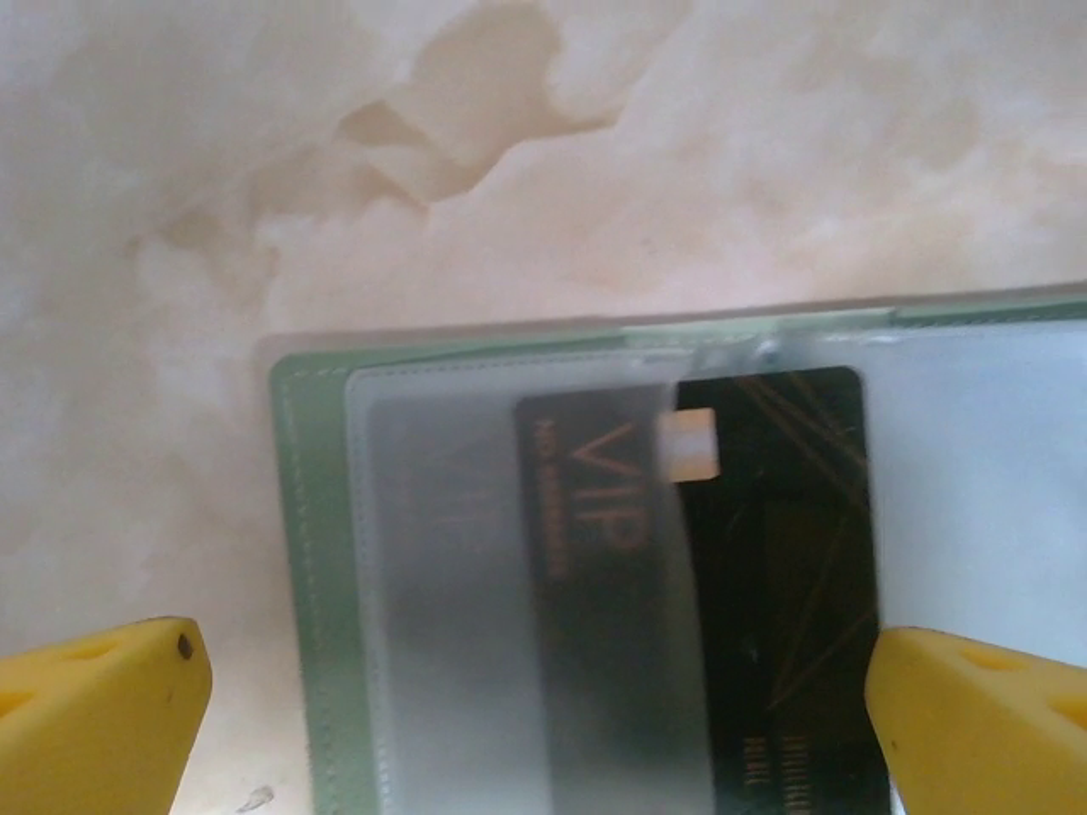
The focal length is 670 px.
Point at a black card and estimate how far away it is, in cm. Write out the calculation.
Position in the image: (778, 527)
Endpoints: (698, 601), (876, 589)
Apparent size = sqrt((876 - 698)^2 + (601 - 589)^2) = 178 px
True size: about 3.0 cm
Depth = focal length * true size / apparent size = 670 * 3.0 / 178 = 11.3 cm
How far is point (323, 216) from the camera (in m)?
0.11
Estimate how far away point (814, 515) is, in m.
0.11
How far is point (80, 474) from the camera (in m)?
0.12
